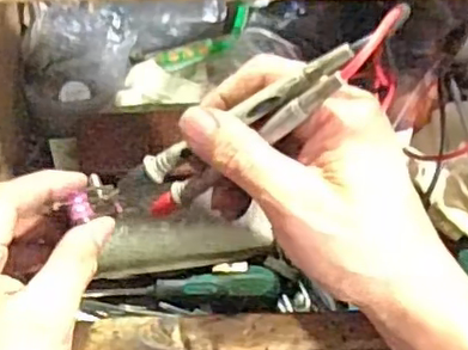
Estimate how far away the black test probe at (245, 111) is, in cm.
32.7
